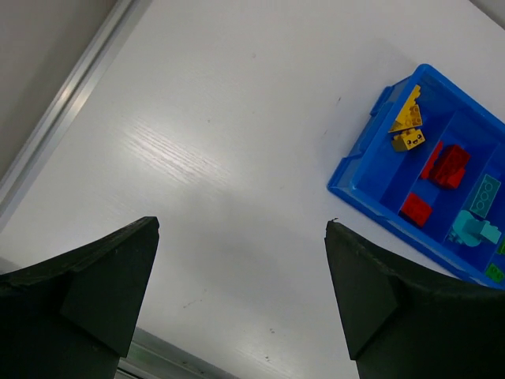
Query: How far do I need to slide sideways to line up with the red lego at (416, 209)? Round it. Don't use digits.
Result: Twenty-four centimetres right
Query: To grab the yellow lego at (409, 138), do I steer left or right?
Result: Right
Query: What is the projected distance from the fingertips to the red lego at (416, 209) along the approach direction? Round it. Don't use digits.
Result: Eighteen centimetres
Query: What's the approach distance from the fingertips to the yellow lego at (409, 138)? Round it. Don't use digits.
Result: Twenty-six centimetres
